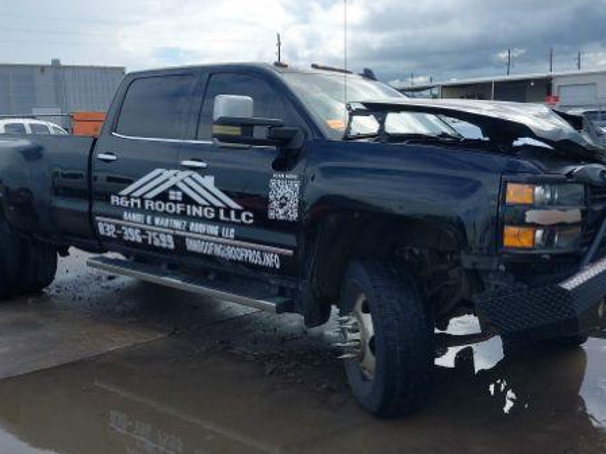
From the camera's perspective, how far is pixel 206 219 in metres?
4.83

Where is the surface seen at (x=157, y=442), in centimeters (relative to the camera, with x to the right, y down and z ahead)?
(-76, 112, 379)

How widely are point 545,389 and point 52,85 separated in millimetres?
37037

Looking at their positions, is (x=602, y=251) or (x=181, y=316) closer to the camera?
(x=602, y=251)

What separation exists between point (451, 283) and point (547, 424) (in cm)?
91

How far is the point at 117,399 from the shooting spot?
435 cm

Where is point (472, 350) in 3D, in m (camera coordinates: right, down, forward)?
(1.20, 0.88, 5.28)

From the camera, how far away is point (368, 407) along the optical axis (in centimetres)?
403

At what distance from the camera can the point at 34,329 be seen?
576cm

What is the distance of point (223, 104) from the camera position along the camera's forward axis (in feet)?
13.8

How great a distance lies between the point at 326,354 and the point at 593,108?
2071 cm

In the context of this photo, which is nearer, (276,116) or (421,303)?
(421,303)

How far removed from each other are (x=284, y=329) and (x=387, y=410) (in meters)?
1.95

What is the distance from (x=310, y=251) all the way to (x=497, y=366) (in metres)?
1.61

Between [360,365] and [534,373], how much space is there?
135 cm

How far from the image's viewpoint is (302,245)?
14.1ft

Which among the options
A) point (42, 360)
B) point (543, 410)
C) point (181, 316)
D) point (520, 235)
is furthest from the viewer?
point (181, 316)

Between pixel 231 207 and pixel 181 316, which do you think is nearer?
pixel 231 207

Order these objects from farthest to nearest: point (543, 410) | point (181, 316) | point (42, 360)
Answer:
1. point (181, 316)
2. point (42, 360)
3. point (543, 410)

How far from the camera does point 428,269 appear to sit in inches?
163

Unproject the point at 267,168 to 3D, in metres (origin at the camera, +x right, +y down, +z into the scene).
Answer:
(-0.22, -0.35, 4.44)

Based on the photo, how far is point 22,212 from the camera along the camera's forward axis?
6.23 meters

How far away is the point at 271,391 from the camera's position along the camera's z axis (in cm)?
447
